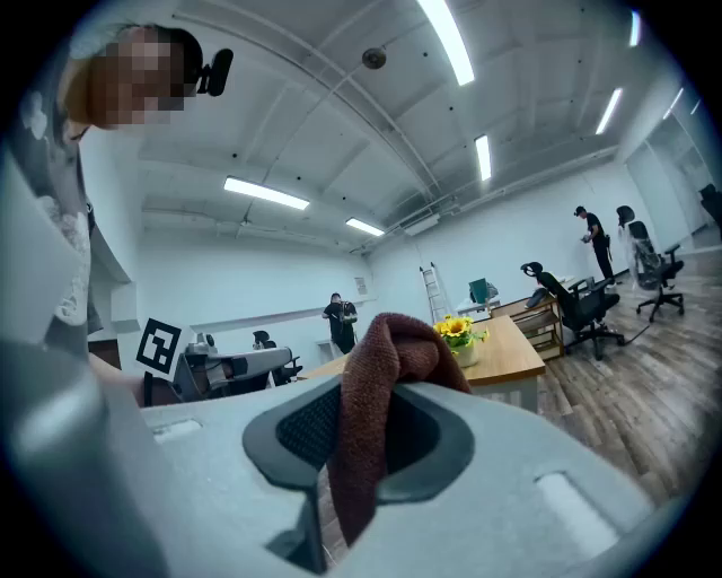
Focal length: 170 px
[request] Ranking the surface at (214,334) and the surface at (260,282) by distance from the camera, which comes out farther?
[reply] the surface at (260,282)
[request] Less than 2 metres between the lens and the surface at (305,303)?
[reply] No
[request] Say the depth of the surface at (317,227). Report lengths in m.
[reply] Roughly 3.86 metres from the viewpoint.
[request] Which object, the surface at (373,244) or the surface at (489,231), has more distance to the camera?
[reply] The surface at (373,244) is further.
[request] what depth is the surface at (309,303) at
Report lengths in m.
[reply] Maybe 3.75 metres.
